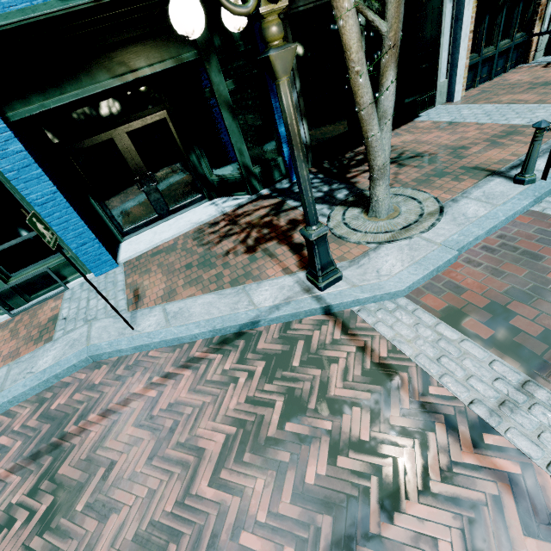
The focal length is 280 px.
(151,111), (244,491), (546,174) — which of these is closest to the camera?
(244,491)

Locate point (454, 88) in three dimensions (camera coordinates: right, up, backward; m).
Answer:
(5.26, 5.51, -8.11)

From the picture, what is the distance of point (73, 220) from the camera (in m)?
5.24

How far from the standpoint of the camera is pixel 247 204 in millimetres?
6707

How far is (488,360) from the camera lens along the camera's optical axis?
8.63 feet

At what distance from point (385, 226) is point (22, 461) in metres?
5.67

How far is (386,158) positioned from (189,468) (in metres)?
4.63

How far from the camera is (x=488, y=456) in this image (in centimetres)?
211

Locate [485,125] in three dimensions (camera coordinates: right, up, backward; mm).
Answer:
(4922, 3513, -6441)

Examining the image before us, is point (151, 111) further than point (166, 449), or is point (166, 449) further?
point (151, 111)

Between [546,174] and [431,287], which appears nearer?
[431,287]

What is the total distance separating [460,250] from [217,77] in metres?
5.29

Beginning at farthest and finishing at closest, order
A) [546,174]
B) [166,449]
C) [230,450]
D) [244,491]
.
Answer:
1. [546,174]
2. [166,449]
3. [230,450]
4. [244,491]

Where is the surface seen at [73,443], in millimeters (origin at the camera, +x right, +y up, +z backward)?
(-2327, -1940, -3176)

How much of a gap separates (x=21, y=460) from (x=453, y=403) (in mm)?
4695

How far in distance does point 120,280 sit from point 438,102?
10.1m

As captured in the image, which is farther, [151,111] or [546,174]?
[151,111]

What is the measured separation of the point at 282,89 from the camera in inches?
96.0

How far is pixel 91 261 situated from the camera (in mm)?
5715

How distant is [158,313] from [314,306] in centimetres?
248

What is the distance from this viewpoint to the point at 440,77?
798 centimetres

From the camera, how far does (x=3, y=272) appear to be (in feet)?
17.7

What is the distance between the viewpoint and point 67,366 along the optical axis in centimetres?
398
